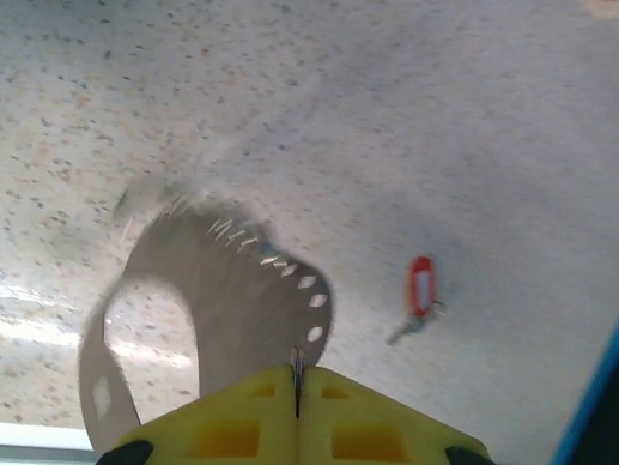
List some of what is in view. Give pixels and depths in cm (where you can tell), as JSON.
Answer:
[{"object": "keys", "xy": [420, 290], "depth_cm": 37.1}, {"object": "table", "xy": [447, 80], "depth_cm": 32.4}, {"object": "keyring", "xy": [256, 296]}]

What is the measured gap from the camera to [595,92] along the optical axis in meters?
0.43

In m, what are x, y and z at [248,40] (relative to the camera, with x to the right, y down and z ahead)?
(-0.032, -0.101, 0.241)

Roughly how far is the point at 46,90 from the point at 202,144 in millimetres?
76

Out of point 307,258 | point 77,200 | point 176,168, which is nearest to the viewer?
point 77,200

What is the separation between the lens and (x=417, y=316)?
37.7cm

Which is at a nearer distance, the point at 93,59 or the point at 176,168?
the point at 93,59

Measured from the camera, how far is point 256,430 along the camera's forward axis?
0.235ft

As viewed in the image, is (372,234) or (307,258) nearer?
(307,258)

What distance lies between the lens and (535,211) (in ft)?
1.40

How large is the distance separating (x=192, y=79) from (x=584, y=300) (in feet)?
1.61

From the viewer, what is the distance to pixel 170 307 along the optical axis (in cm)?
25.9

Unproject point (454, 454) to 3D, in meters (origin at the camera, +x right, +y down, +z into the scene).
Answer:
(0.019, 0.029, 0.063)

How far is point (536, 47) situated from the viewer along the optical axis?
0.36m

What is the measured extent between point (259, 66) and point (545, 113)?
0.27 meters

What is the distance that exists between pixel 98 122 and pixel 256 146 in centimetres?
8.4

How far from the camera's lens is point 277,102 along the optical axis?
0.852ft

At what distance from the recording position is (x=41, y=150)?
20.4cm
